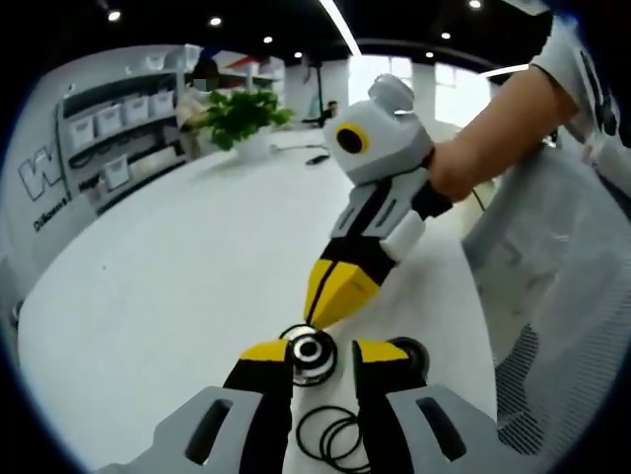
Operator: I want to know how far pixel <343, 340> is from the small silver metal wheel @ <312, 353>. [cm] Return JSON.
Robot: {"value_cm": 3.6}
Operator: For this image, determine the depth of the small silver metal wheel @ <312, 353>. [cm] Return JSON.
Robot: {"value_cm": 13.7}
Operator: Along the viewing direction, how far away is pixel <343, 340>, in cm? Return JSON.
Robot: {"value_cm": 16.3}
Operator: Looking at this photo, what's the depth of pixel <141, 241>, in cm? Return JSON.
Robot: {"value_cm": 31.6}
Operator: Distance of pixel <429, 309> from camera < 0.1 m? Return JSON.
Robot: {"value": false}
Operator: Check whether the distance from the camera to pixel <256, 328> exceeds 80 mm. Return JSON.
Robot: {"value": true}
